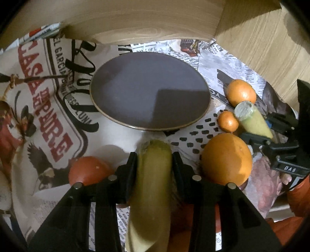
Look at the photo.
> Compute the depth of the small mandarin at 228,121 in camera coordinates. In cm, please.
13.9 centimeters
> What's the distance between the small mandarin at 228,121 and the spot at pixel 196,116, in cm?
4.6 centimeters
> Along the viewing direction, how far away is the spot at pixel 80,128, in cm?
13.7 centimeters
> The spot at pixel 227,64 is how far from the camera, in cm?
33.0 centimeters
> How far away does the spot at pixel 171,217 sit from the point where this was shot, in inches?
3.6 inches
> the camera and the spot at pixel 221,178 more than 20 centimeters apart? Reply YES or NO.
NO
